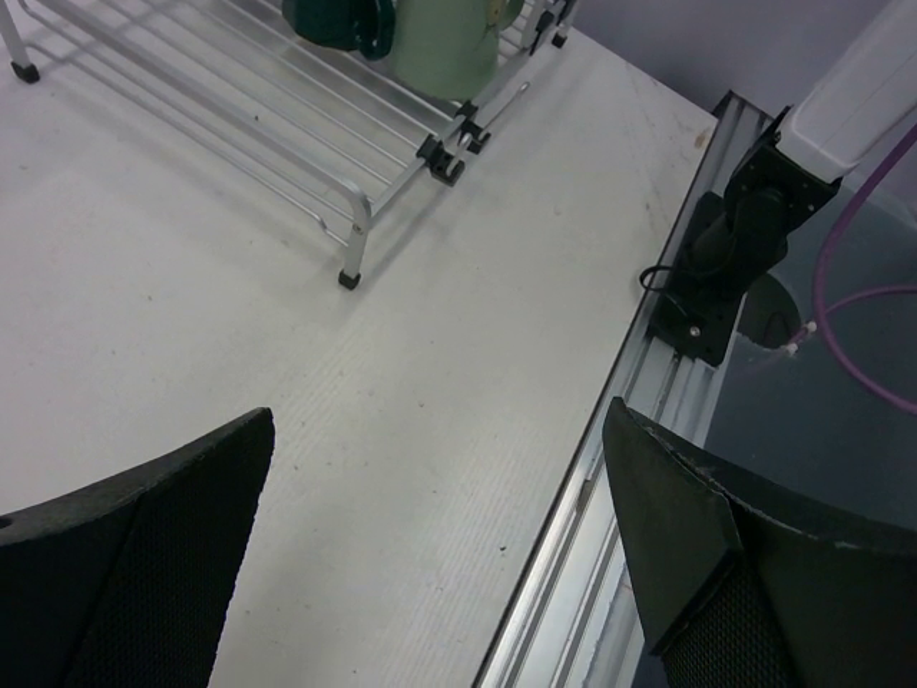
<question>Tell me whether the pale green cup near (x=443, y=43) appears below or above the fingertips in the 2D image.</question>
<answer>above</answer>
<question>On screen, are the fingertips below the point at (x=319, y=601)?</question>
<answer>no</answer>
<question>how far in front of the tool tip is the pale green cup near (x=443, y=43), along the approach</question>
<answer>approximately 38.9 cm</answer>
